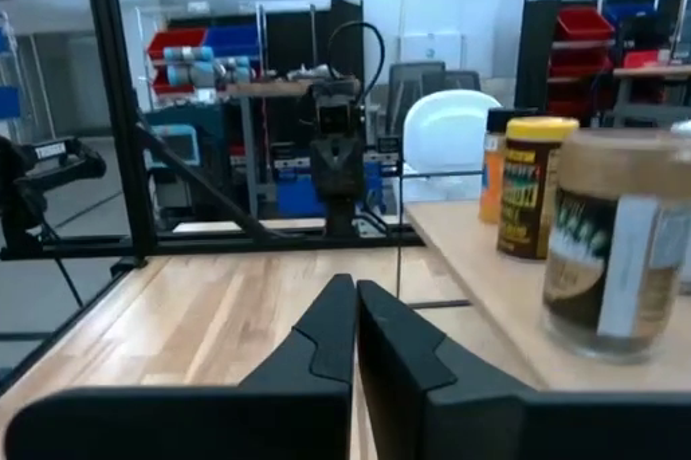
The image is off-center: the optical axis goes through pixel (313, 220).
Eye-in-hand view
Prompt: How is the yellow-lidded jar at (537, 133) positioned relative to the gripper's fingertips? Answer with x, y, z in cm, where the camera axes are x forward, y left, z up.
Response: (20.1, -14.9, 8.2)

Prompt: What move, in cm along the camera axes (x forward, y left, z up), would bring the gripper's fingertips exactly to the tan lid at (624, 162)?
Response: (8.1, -12.6, 4.5)

